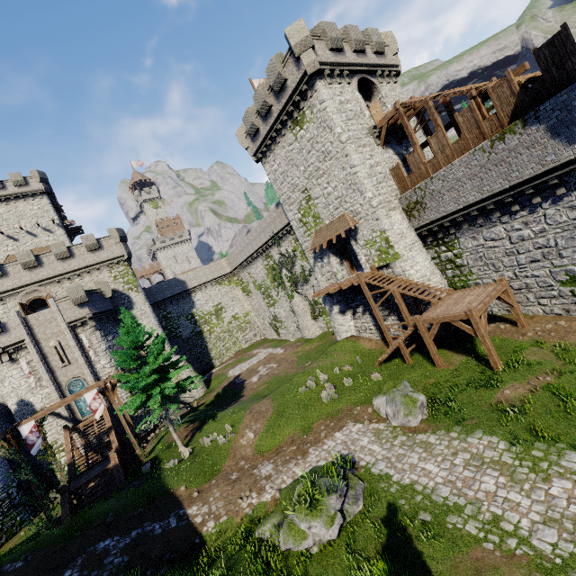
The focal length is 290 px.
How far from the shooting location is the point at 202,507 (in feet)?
45.8

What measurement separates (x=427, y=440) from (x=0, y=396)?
37.7 metres

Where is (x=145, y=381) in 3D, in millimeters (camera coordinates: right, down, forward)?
(-9767, 6378, 19719)

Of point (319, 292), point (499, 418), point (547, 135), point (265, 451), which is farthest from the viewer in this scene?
point (319, 292)

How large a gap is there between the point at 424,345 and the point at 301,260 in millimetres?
17925

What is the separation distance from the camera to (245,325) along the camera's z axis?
49.7 metres

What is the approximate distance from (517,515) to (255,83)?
33.9 meters

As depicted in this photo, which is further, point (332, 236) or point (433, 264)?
point (332, 236)

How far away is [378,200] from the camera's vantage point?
65.8 feet

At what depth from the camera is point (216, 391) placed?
33688mm

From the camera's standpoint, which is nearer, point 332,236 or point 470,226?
point 470,226

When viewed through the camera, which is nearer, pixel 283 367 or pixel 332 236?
pixel 332 236

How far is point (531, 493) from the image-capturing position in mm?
8258

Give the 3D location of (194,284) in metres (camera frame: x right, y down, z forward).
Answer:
(-15.22, -0.51, 47.06)

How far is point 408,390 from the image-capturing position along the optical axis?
48.6 ft

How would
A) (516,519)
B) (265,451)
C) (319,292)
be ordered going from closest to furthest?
(516,519) < (265,451) < (319,292)

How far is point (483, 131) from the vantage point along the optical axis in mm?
14781

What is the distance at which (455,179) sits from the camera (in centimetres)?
1656

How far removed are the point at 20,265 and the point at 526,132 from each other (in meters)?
43.2

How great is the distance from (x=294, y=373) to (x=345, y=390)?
9.90 meters

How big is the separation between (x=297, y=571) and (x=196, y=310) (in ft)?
134

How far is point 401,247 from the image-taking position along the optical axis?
20.0 m

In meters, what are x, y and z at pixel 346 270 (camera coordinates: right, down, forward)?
(5.20, -1.57, 25.78)
